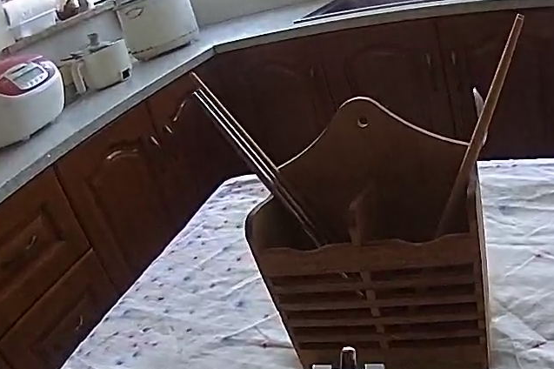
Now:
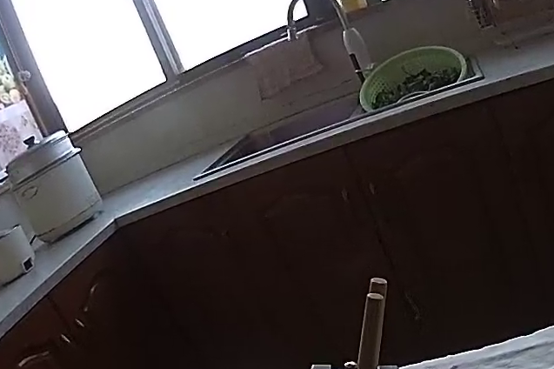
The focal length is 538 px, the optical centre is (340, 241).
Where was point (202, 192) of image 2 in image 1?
[296, 35]
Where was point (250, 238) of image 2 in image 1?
[336, 82]
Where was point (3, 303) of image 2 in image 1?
[96, 105]
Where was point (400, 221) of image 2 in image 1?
[472, 93]
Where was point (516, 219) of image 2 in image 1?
out of view
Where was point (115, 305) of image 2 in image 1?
[200, 121]
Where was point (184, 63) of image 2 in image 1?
out of view
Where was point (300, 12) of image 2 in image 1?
out of view
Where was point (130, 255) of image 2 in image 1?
[220, 80]
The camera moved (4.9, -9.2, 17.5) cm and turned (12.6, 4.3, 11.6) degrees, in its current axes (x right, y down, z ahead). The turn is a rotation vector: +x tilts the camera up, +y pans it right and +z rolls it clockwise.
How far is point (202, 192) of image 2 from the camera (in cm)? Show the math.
In image 1: (296, 35)
Lens distortion: too large to triangulate
Depth by eye ≈ 136.2 cm
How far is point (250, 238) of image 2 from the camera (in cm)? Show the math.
In image 1: (336, 82)
Lens distortion: small
With the camera's turn undone = (336, 82) rotated by (-12.6, -4.3, -11.6) degrees = (277, 211)
Parallax in x = 277 − 250 = 27 px
Pixels from centre = 277 − 340 = -63 px
Depth = (focal length × move right − pixels from centre × move ahead) ÷ parallax = (538 × 4.9 − (-63) × 17.5) ÷ 27 = (2636.2 − (-1102.5)) ÷ 27 = 3738.7 ÷ 27 = 138.5 cm
